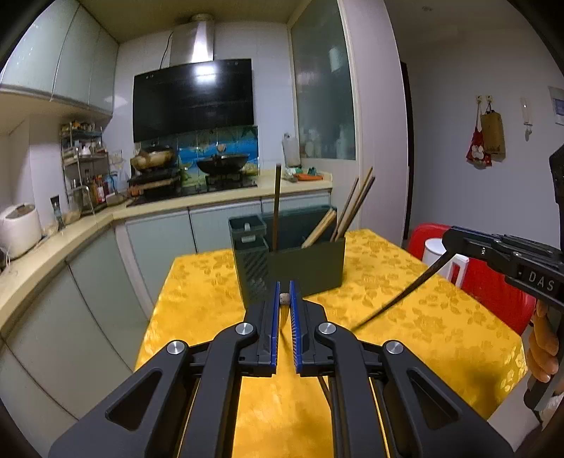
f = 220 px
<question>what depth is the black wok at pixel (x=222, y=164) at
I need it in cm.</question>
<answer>~110 cm.</answer>
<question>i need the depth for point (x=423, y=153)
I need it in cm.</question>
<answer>~178 cm.</answer>
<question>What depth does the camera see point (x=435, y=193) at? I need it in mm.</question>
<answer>~1770 mm.</answer>
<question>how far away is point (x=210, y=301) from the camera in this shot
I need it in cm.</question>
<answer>~42 cm.</answer>
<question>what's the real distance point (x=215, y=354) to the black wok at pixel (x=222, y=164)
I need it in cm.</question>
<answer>~115 cm.</answer>
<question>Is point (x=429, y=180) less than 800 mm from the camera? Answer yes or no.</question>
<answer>No.</answer>
